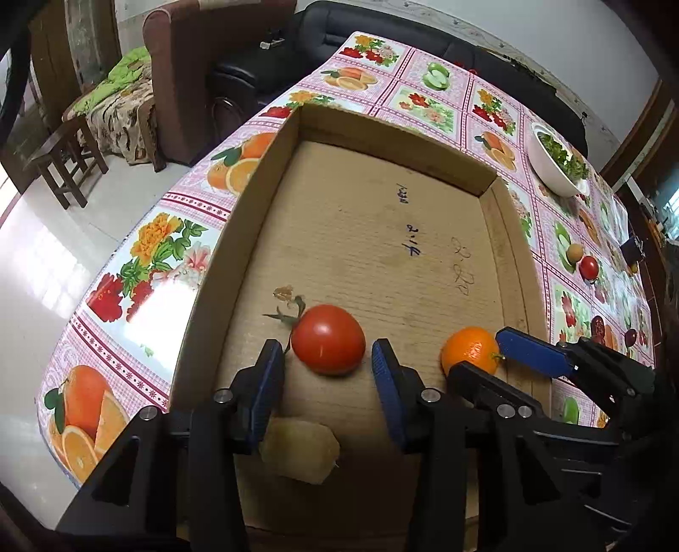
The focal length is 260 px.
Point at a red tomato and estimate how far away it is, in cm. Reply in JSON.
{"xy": [327, 345], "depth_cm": 11.1}
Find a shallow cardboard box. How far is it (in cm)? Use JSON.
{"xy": [238, 237], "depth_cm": 13.4}
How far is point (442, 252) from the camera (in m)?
0.18
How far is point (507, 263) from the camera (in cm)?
18.1
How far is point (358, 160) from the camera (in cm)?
21.4
